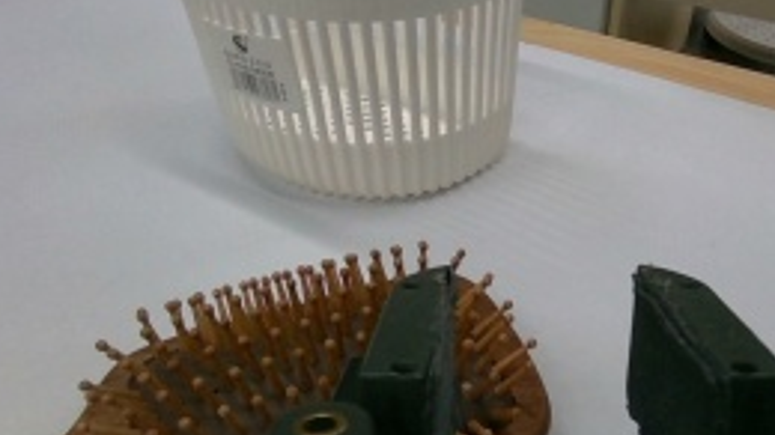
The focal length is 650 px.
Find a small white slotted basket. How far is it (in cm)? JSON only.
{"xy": [356, 16], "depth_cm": 23.0}
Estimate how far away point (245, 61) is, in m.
0.26
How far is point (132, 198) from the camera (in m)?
0.29
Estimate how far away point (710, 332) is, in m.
0.08
